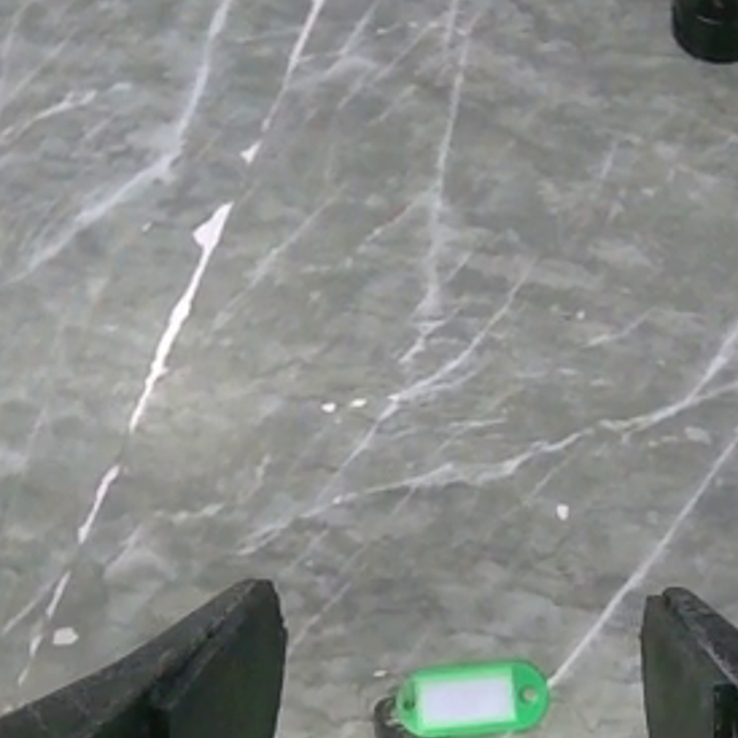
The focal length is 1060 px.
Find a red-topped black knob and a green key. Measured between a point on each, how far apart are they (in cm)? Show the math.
Red-topped black knob: at (717, 1), depth: about 40.0 cm
Green key: at (448, 701), depth: about 34.5 cm
Offset across the image: about 27.2 cm
Depth offset = 40.0 - 34.5 = 5.5 cm
Total distance = sqrt(offset across the image^2 + depth offset^2) = sqrt(27.2^2 + 5.5^2) = 27.8 cm
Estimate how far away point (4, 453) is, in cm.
39.0
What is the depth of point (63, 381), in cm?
39.7
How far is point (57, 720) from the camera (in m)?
0.093
